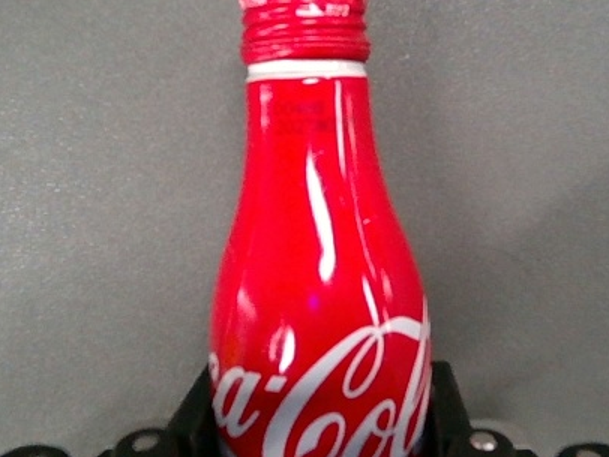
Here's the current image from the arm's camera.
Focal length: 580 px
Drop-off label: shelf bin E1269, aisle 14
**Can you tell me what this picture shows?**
A red Coca-Cola bottle with white script lettering sits against a plain grey surface, with black gripper parts at the bottom edge.

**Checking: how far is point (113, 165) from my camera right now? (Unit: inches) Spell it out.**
six inches

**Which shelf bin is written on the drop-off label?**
The label gives shelf bin E1269.

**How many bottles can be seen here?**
Just one

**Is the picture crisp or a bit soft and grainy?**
A bit soft and grainy

